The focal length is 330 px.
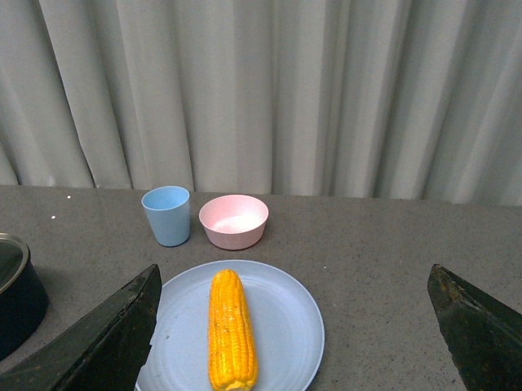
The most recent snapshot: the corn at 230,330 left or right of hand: left
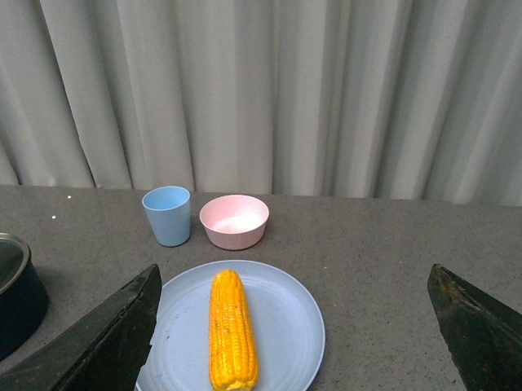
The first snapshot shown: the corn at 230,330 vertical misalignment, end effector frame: 23 cm down
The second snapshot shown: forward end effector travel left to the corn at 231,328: 16 cm
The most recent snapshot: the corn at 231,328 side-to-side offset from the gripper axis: 4 cm left
